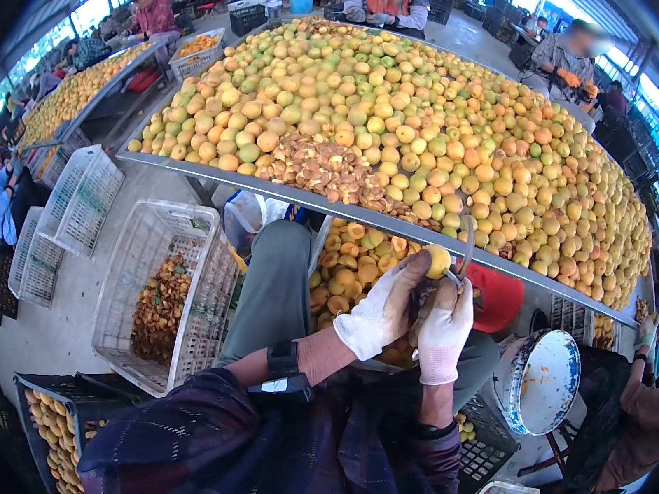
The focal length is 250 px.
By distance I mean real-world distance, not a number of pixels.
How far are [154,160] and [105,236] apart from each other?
2.864 ft

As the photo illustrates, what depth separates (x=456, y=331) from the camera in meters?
0.24

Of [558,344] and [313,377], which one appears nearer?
[313,377]

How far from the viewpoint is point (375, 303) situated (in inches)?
10.78

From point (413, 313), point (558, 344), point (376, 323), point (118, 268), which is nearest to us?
point (376, 323)

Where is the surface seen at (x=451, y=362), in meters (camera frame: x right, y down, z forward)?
(0.138, 0.131, 0.241)

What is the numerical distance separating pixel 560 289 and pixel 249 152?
75.1 centimetres

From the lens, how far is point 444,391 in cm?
23.4

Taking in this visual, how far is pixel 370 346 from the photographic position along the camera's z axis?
0.885ft

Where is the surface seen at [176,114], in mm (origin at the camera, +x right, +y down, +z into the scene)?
(-398, -343, 499)

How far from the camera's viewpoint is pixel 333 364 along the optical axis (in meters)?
0.28

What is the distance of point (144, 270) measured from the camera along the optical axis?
73.6 centimetres

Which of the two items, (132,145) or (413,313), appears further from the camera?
(132,145)

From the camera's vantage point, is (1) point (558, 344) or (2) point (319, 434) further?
(1) point (558, 344)

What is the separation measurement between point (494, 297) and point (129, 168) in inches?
74.93

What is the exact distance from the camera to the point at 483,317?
2.577 feet

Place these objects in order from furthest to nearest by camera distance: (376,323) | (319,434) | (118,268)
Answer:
(118,268), (376,323), (319,434)

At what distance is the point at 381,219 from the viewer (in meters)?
0.44

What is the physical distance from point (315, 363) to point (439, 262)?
0.19 m

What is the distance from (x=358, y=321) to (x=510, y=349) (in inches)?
23.52

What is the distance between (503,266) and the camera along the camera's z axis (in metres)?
0.41

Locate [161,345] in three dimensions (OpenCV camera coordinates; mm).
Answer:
(-590, 341, 693)

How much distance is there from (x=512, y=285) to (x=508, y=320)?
0.489ft
